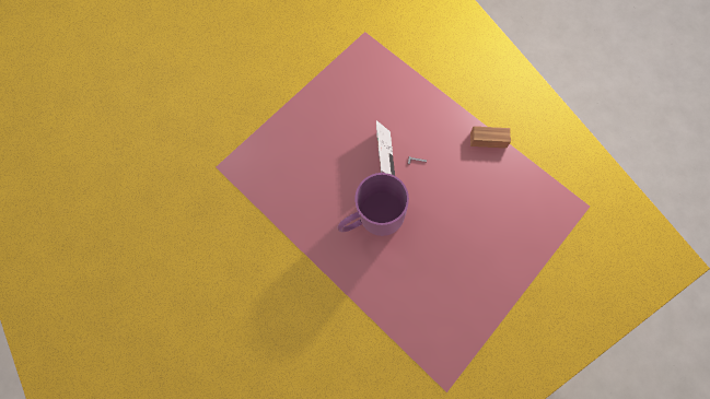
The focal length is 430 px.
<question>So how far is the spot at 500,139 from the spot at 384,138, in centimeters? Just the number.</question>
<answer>21.9</answer>
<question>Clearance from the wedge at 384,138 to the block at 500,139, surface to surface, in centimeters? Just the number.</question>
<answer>15.3</answer>
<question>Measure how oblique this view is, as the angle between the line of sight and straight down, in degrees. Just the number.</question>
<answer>15</answer>
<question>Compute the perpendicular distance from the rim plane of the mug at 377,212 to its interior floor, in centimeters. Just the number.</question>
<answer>10.4</answer>
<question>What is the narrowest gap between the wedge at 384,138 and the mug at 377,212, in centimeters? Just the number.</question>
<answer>2.1</answer>
